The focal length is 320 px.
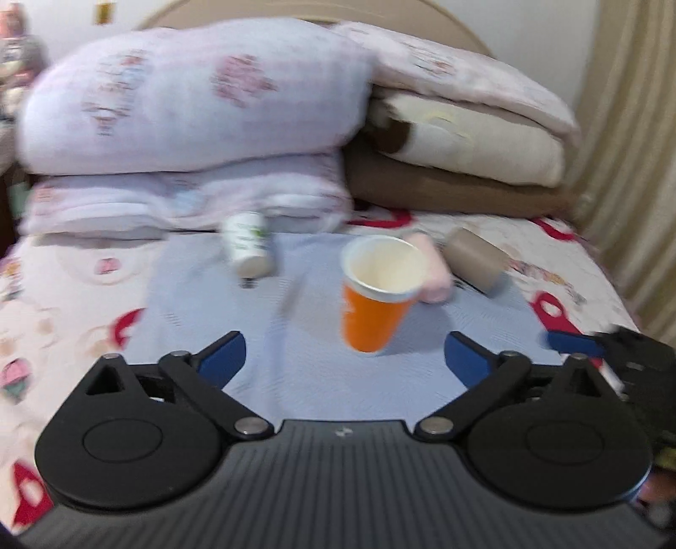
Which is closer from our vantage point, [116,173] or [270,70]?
[270,70]

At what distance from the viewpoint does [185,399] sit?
72 millimetres

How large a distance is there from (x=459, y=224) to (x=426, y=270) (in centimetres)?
40.6

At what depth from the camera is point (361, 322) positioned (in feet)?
1.10

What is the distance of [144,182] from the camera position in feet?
1.42

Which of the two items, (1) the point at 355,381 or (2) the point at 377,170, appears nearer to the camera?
(1) the point at 355,381

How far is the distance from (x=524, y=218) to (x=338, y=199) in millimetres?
519

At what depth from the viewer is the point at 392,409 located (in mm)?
329

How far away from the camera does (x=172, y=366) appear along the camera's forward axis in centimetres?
8.3

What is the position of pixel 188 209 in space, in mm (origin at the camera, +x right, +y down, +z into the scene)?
(-248, -86, 461)

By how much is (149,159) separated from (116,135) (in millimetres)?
69

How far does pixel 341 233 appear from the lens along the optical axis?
55.0 cm

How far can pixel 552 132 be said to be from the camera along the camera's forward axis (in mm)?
606

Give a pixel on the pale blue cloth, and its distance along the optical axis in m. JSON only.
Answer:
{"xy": [321, 380], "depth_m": 0.346}

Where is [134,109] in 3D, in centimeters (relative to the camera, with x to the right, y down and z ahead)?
(-29.5, -21.8, 33.5)

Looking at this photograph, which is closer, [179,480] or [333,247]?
[179,480]

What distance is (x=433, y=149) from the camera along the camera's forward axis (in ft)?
1.86

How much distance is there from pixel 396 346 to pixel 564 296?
0.43 m
